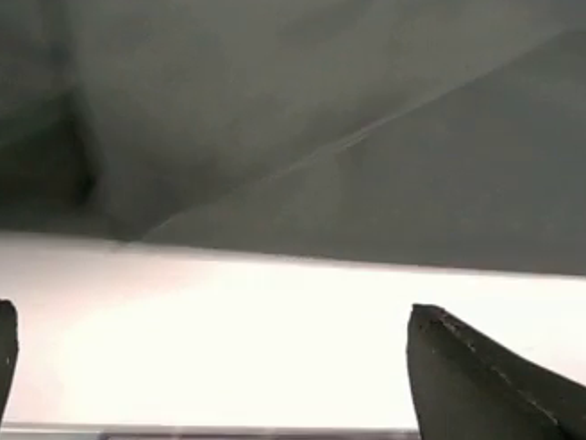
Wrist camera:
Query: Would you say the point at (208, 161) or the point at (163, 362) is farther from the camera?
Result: the point at (163, 362)
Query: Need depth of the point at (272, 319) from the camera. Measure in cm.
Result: 30.8 cm
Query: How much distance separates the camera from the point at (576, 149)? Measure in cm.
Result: 32.2 cm
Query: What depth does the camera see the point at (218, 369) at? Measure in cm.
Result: 31.5 cm
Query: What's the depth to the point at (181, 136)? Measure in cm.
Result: 22.6 cm
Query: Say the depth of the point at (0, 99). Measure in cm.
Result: 19.4 cm
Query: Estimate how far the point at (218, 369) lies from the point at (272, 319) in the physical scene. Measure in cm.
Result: 3.5 cm
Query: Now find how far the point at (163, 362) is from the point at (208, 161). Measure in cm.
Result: 10.5 cm
